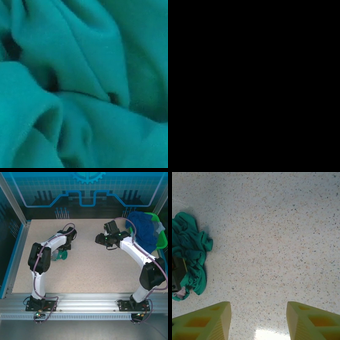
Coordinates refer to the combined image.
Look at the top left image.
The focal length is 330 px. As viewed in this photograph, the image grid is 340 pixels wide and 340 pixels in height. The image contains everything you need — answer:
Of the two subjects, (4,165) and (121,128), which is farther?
(121,128)

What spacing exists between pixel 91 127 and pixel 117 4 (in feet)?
0.117

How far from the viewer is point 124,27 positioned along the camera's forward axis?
9.8 cm

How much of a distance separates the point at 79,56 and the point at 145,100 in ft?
0.086

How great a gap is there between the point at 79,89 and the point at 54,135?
2.0 cm

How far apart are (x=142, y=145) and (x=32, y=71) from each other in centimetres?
3.6

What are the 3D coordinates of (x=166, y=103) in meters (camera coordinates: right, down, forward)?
(0.024, 0.006, 0.101)

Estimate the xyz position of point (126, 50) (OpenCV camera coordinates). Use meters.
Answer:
(0.012, -0.010, 0.100)

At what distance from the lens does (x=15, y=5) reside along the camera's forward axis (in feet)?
0.291

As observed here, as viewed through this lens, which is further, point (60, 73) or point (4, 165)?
point (60, 73)

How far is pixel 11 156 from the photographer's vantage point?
0.063 m

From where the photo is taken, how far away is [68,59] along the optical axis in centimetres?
8.9

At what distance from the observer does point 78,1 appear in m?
0.093

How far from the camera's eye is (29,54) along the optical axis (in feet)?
0.287

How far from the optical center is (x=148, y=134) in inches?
3.66

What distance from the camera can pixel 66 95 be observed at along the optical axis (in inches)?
3.60
